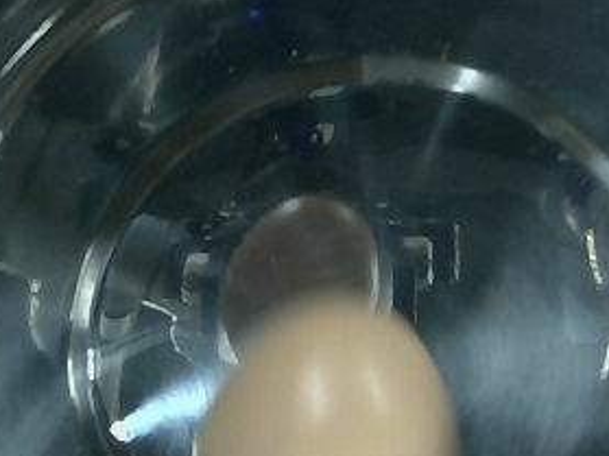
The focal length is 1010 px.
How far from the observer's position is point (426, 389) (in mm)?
188

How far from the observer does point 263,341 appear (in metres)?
0.202

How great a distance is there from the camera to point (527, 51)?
0.756ft

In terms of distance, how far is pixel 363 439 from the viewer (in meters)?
0.177

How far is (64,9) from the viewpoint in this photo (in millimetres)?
186

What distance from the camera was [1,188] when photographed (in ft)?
0.688
